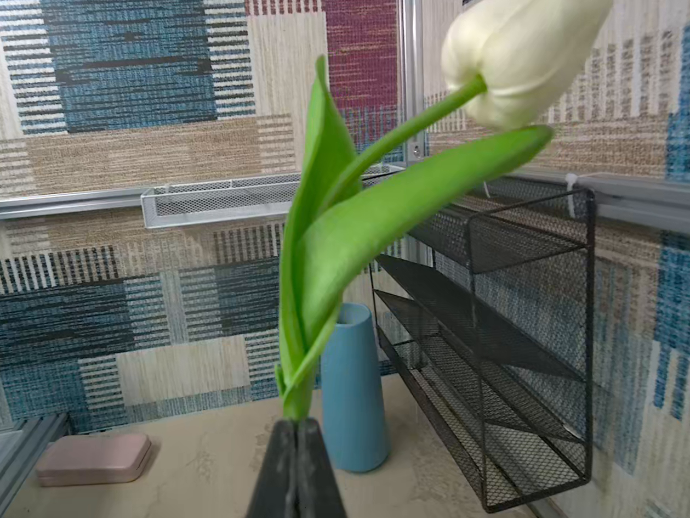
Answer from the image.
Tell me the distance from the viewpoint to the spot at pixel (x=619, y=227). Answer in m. 0.398
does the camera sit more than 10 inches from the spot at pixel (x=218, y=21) yes
